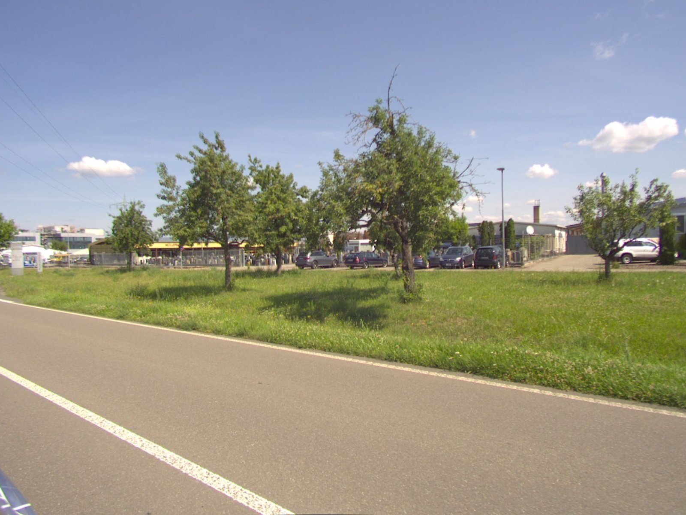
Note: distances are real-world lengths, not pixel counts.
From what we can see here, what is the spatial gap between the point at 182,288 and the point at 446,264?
751 inches

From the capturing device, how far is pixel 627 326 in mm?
8061

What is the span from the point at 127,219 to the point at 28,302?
59.0 ft

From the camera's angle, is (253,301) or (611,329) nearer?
(611,329)

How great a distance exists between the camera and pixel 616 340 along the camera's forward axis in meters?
7.49

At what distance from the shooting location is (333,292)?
15.0 metres

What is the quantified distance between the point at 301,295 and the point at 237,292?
117 inches

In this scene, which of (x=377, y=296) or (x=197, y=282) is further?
(x=197, y=282)

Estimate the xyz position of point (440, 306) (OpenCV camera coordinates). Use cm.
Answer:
(244, 119, 1080)

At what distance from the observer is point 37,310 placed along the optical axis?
14103 millimetres

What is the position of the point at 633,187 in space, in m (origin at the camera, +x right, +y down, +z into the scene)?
(9.59, -2.24, 14.52)

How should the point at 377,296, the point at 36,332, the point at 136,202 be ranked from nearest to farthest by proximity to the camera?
the point at 36,332, the point at 377,296, the point at 136,202

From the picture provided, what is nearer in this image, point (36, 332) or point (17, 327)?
point (36, 332)

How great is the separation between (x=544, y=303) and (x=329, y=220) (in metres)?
5.89

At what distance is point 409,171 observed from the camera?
398 inches

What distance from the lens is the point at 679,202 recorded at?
44.2 feet

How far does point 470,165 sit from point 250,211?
8038 millimetres

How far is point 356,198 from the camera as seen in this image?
1042cm

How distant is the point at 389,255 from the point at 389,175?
8.89m

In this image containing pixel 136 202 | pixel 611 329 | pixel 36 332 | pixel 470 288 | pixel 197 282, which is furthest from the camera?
pixel 136 202

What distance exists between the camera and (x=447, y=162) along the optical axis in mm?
11038

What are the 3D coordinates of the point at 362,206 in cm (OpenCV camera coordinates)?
(46, -118, 1014)

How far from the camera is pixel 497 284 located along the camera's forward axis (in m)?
15.6
